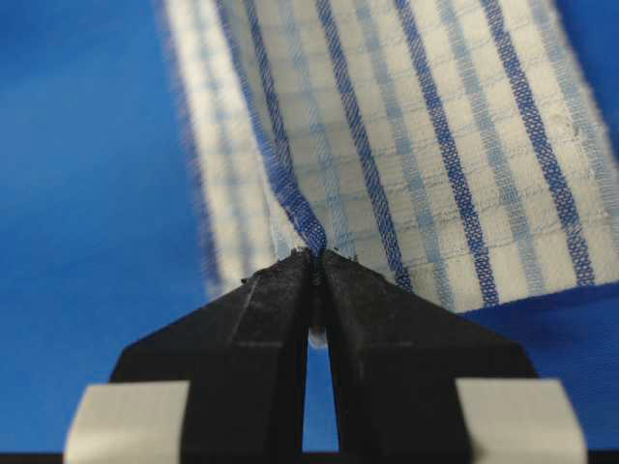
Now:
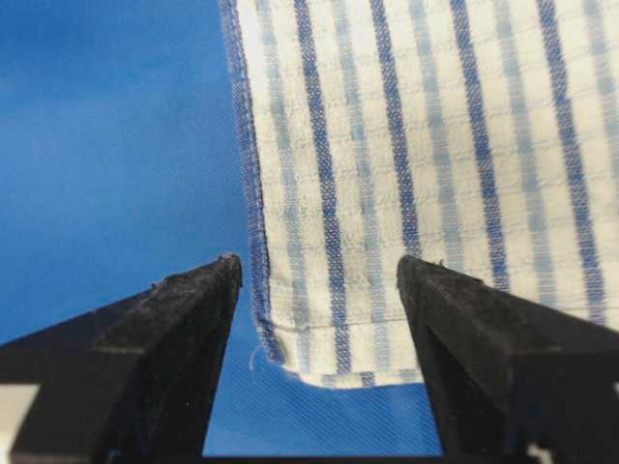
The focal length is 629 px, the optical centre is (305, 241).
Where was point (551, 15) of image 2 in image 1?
out of view
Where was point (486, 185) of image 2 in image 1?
[440, 116]
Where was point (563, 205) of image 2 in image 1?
[516, 130]
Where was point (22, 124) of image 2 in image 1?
out of view
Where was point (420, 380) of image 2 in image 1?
hidden
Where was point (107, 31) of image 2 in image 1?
out of view
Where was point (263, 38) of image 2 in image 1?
out of view
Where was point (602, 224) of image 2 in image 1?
[555, 146]
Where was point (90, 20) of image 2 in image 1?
out of view
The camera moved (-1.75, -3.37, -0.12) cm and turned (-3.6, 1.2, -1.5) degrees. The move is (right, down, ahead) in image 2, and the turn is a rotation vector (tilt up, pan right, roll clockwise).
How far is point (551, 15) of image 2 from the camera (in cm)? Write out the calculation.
In image 1: out of view, so can't triangulate
Depth by eye ≈ 19.8 cm
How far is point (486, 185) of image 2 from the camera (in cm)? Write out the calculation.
In image 1: (440, 116)
Lens distortion: small
Corrected for the turn = (440, 116) rotated by (3.6, -1.2, 1.5) degrees = (432, 78)
Shift in y = 78 − 185 = -107 px
Pixels from centre = 78 − 241 = -163 px
Depth = (focal length × move down − pixels from centre × move ahead) ÷ shift = (629 × (-3.37) − (-163) × (-0.12)) ÷ (-107) = (-2119.73 − 19.56) ÷ (-107) = -2139.29 ÷ (-107) = 20.0 cm
